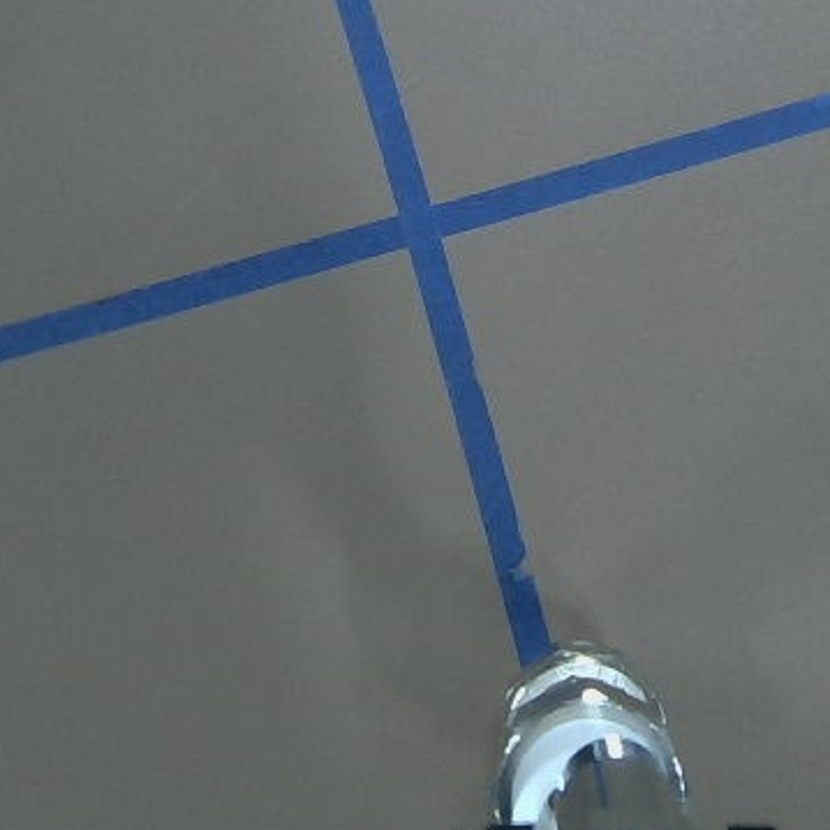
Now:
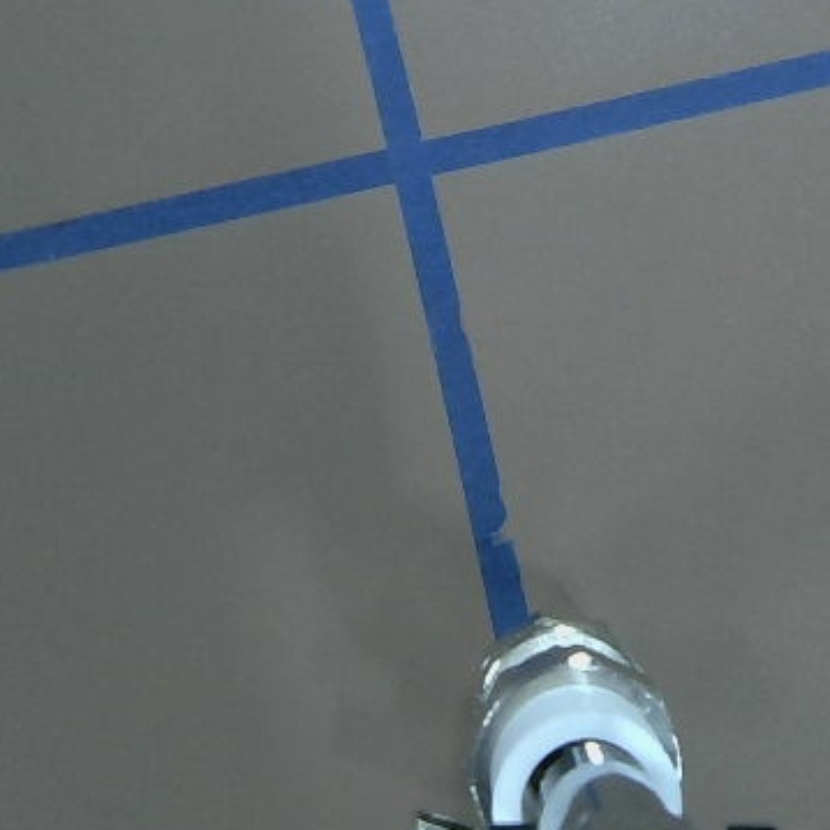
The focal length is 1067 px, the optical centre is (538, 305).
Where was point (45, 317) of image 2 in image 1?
[93, 388]
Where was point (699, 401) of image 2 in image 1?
[701, 437]
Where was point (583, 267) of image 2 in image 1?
[587, 316]
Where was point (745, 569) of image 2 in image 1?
[751, 593]
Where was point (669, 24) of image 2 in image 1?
[657, 82]
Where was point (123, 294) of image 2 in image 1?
[163, 363]
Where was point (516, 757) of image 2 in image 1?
[534, 784]
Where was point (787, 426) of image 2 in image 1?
[785, 457]
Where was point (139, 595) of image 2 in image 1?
[193, 639]
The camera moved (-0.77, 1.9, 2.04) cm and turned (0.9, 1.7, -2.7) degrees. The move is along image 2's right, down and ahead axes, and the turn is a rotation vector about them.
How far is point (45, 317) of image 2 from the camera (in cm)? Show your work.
Match in image 1: (93, 388)
Lens distortion: small
Corrected for the turn = (93, 388) rotated by (-0.9, -1.7, 2.7) degrees = (51, 384)
Shift in y = 384 - 317 = 67 px
Pixels from centre = 384 - 305 = 79 px
Depth = (focal length × move down - pixels from centre × move ahead) / shift = (1067 × 1.9 - 79 × 2.04) / 67 = (2027.3 - 161.16) / 67 = 1866.14 / 67 = 27.9 cm
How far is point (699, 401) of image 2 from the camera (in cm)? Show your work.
Match in image 1: (701, 437)
Lens distortion: small
Corrected for the turn = (701, 437) rotated by (-0.9, -1.7, 2.7) degrees = (662, 460)
Shift in y = 460 - 401 = 59 px
Pixels from centre = 460 - 305 = 155 px
Depth = (focal length × move down - pixels from centre × move ahead) / shift = (1067 × 1.9 - 155 × 2.04) / 59 = (2027.3 - 316.2) / 59 = 1711.1 / 59 = 29.0 cm
